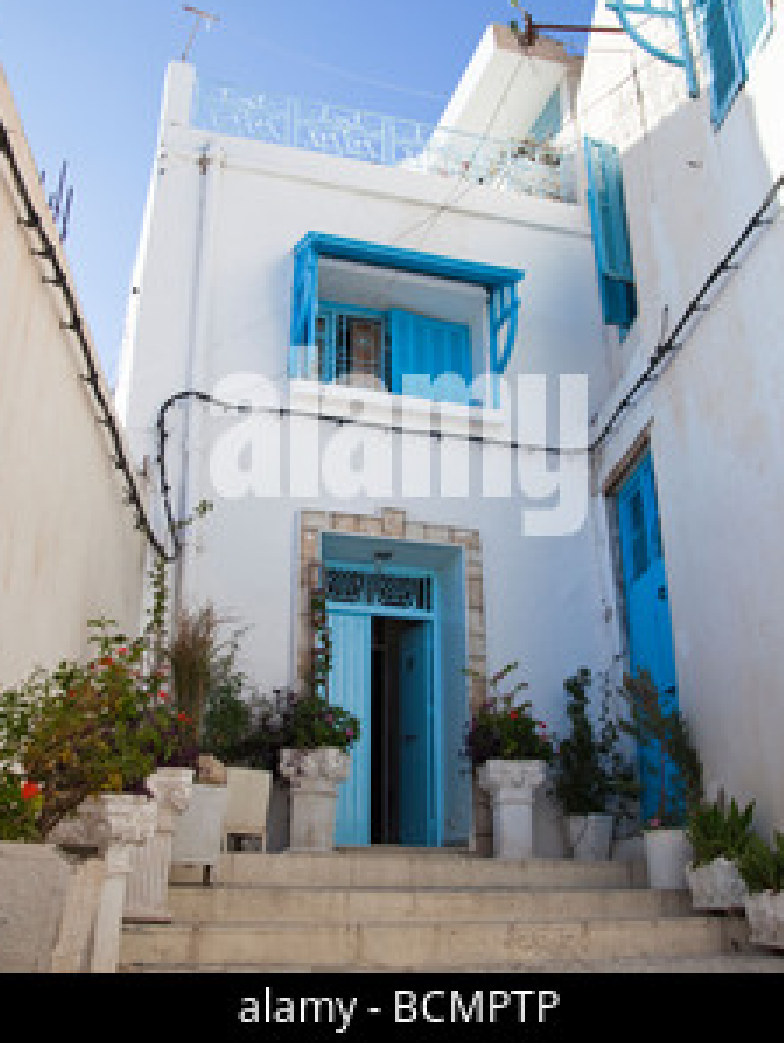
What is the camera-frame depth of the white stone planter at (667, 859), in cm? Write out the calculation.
Opposite edges: (667, 827), (667, 890)
Actual size across the line of sight ≈ 32.2 cm
Size in the image = 890 - 827 = 63 px
Focal length ≈ 990 px
Depth = focal length · actual size / size in the image = 990 · 32.2 / 63 = 506.0 cm
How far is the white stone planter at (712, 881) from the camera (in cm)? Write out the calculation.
Opposite edges: (687, 884), (746, 884)
Actual size across the line of sight ≈ 27.2 cm
Size in the image = 746 - 687 = 59 px
Depth = focal length · actual size / size in the image = 990 · 27.2 / 59 = 456.4 cm
